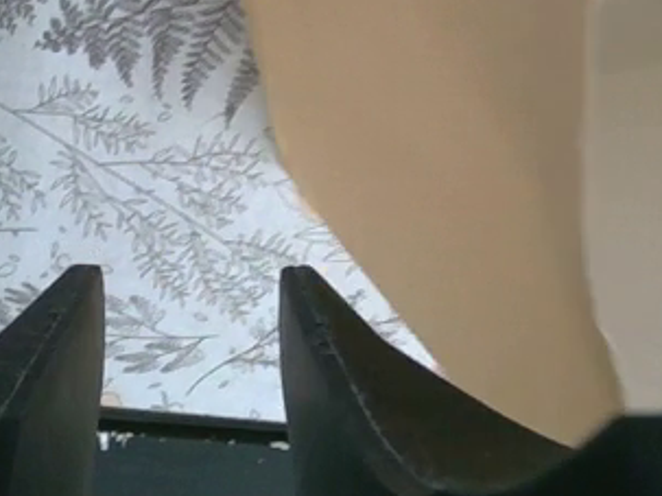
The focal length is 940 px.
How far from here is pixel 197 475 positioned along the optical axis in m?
0.43

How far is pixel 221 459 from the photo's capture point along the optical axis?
42.8 cm

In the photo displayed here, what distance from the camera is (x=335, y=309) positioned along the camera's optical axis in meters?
0.12

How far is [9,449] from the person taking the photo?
0.08m

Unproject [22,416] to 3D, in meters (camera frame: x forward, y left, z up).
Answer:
(0.084, 0.028, -0.015)

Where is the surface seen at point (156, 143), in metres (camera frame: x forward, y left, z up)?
(0.375, 0.071, 0.043)

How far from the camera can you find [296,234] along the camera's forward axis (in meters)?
0.41

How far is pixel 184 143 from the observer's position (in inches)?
14.89

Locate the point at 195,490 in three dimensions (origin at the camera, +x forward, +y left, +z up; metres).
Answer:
(0.429, 0.062, -0.108)

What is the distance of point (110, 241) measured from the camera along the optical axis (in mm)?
383

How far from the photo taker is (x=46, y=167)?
0.36m

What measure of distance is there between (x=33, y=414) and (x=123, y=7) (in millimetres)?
294

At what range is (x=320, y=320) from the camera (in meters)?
0.12
